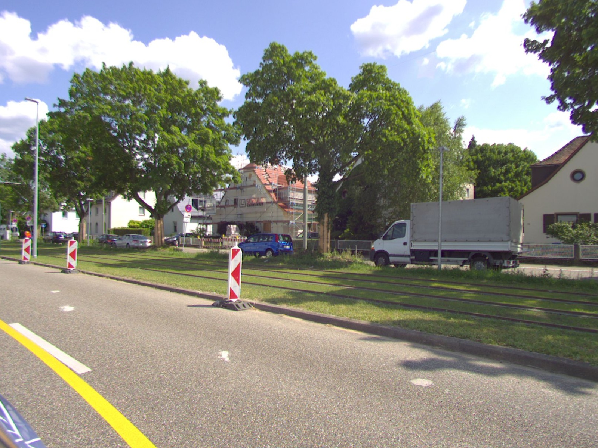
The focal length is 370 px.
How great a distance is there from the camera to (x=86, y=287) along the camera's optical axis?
10033 millimetres

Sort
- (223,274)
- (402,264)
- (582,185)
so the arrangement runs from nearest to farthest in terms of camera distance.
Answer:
1. (223,274)
2. (402,264)
3. (582,185)

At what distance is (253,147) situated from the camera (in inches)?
800

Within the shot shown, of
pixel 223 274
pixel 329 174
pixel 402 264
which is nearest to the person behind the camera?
pixel 223 274

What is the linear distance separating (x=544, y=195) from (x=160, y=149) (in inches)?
1006

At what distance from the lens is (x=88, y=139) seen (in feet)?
88.0

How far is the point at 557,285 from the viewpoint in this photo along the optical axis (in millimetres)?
10662

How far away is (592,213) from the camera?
889 inches

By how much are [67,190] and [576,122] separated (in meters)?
44.3

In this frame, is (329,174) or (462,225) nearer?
(462,225)

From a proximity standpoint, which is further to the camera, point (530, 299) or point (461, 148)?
point (461, 148)

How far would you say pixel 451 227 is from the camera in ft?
47.6

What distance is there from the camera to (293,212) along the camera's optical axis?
40.1 meters

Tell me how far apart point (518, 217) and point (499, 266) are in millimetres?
1910

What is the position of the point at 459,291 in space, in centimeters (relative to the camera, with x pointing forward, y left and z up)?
(992, -425, -175)

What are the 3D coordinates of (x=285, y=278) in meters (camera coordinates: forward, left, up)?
(12.63, 0.46, -1.80)

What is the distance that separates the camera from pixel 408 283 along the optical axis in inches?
455

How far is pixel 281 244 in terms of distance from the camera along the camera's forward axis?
69.6 feet

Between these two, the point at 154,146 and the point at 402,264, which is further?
the point at 154,146

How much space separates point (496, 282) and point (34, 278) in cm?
1464

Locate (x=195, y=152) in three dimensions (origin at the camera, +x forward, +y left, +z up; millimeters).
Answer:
(26044, 7268, 4893)

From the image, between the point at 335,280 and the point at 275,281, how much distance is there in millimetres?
1992

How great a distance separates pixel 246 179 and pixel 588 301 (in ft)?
125
